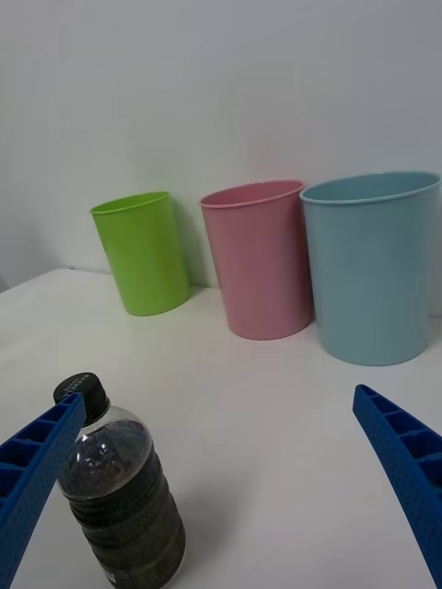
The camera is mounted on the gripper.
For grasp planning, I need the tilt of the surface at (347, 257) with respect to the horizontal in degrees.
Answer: 87 degrees
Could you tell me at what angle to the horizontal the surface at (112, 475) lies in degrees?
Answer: 62 degrees
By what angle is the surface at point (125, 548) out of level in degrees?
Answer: 88 degrees
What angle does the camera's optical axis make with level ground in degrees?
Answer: 24 degrees
